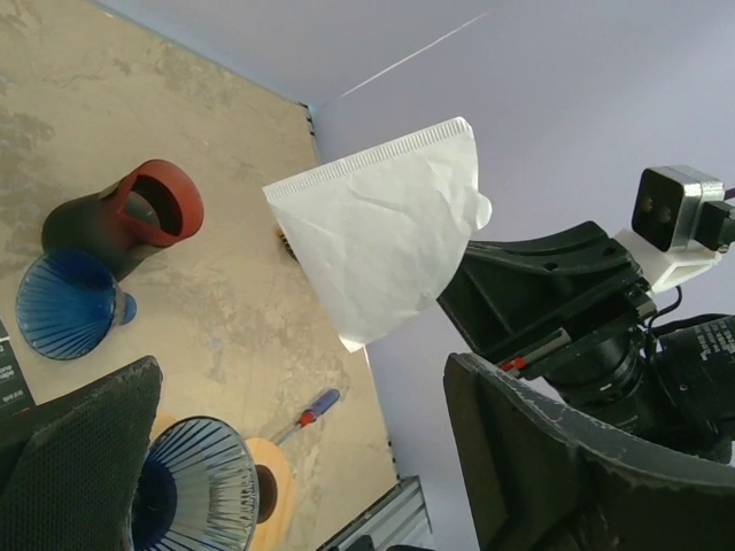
the blue cone near [74, 304] forward offset from fingertips along the approach axis: 20.3 cm
the blue cone near [74, 304] left or right of hand: Left
